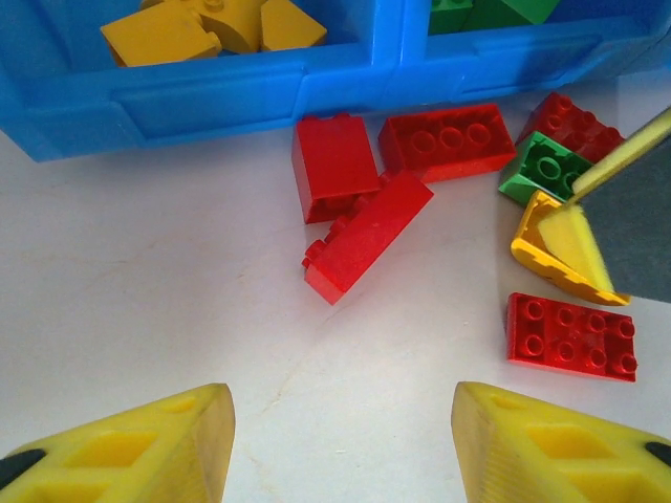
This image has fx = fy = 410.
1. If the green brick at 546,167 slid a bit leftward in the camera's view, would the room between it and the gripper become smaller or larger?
Smaller
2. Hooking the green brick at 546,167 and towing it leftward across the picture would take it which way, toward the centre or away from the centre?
Toward the centre
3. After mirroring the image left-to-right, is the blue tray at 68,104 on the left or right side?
Right
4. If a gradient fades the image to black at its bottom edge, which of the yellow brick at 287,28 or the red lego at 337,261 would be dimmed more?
The red lego
